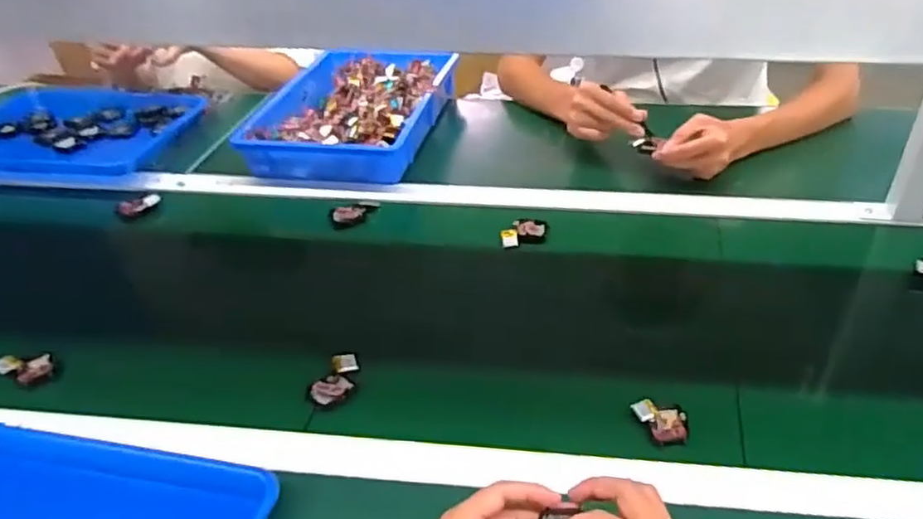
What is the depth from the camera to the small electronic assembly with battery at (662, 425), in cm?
62.9
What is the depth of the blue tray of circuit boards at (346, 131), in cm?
106.8
